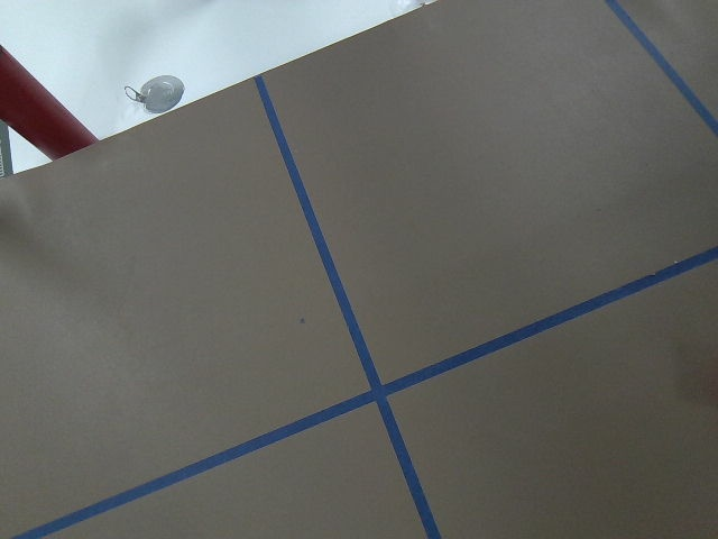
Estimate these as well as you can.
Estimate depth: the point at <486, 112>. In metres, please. Its depth is about 0.542 m.
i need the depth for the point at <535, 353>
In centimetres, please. 45.4 cm or so.
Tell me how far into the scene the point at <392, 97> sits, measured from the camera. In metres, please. It's roughly 0.565 m from the lens.
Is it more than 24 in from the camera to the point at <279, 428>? No
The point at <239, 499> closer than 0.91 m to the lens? Yes
